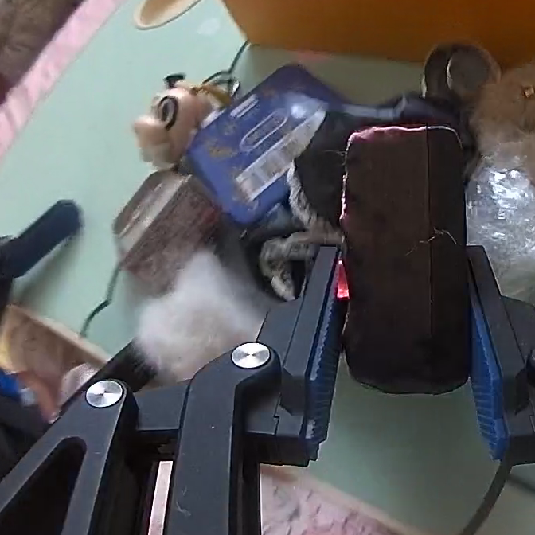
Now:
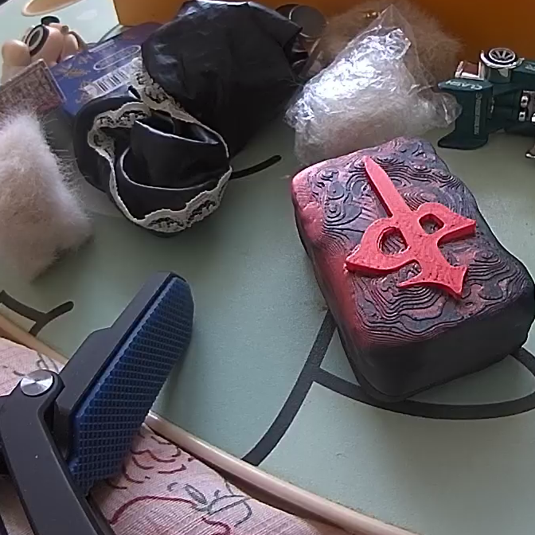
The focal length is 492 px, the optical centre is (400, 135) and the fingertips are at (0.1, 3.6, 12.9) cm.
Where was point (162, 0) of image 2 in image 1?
[287, 26]
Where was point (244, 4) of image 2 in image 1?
[412, 131]
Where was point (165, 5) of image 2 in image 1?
[292, 34]
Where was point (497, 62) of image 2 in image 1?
out of view
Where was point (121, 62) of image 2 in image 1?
[268, 141]
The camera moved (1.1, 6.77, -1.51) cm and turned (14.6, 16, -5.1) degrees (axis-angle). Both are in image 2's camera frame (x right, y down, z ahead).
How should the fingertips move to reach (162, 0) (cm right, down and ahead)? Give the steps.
In image 1: (287, 26)
Lens distortion: too large to triangulate
Estimated depth ≈ 23.1 cm
Right of the camera ≈ -12.5 cm
Down from the camera ≈ -7.2 cm
From the fingertips = (right, down, depth) - fingertips = (-12.5, -7.2, 23.1) - (0.1, 3.6, 12.9) = (-12.6, -10.8, 10.2) cm
Would the fingertips close on that exact spot? no
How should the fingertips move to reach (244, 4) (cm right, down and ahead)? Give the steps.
In image 1: (412, 131)
Lens distortion: large, but it has little effect on this depth
Without the rotation = (412, 131) rotated by (-14.6, -16, 5.1) degrees = (264, 256)
Parallax in y = 256 - 4 = 252 px
Pixels from centre = 256 - 135 = 121 px
Depth = (focal length * move down - pixels from centre * move ahead) / parallax = (492 * 6.77 - 121 * (-1.51)) / 252 = (3330.84 - (-182.71)) / 252 = 3513.55 / 252 = 13.9 cm
Right of the camera ≈ -4.7 cm
Down from the camera ≈ -4.0 cm
From the fingertips = (right, down, depth) - fingertips = (-4.7, -4.0, 13.9) - (0.1, 3.6, 12.9) = (-4.8, -7.6, 1.0) cm
Would the fingertips close on that exact spot? no
